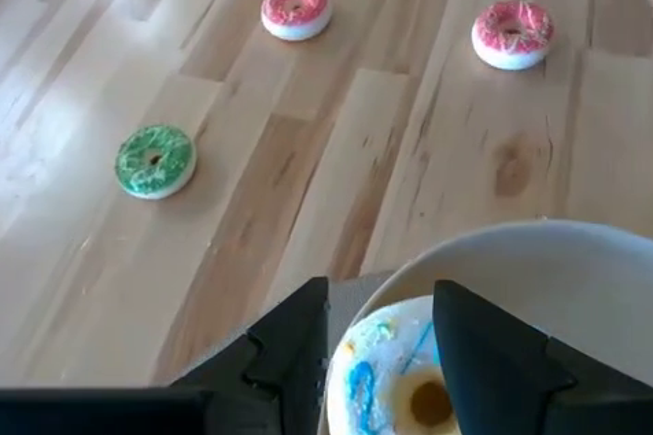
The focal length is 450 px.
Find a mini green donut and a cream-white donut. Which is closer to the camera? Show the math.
Mini green donut: pixel (155, 166), depth ≈ 26.0 cm
Cream-white donut: pixel (390, 408), depth ≈ 15.9 cm
Comparison: 15.9 < 26.0
Closer to the camera: cream-white donut
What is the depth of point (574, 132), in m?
0.26
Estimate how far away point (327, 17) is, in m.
0.31
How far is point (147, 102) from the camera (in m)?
0.31
